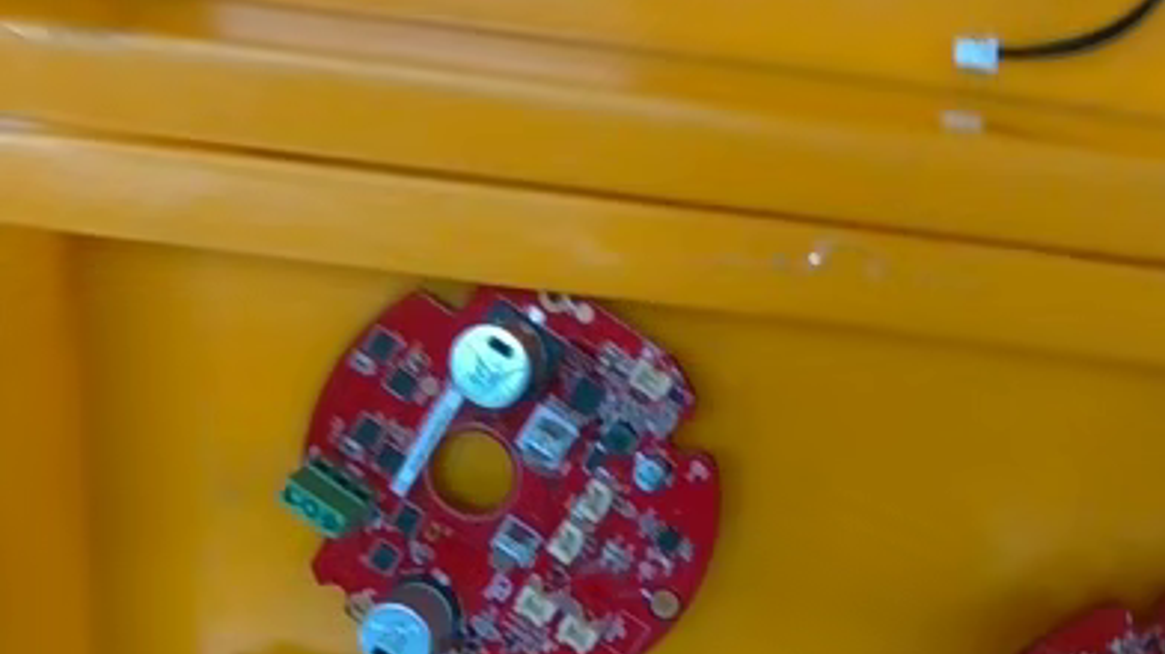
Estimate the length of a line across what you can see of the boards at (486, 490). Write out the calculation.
Actual span ≈ 9.1 cm
Opposite edges: (286, 501), (717, 479)
Apparent span = √((717 − 286)² + (501 − 479)²) = 432 px
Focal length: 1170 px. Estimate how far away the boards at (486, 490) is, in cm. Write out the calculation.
Depth = focal length × actual span ÷ apparent span = 1170 × 9.1 ÷ 432 = 24.6 cm
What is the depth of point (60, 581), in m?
0.259
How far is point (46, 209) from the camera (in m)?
0.177
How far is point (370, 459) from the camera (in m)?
0.254
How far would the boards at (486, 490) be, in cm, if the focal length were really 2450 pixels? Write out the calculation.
Depth = focal length × actual span ÷ apparent span = 2450 × 9.1 ÷ 432 = 51.6 cm
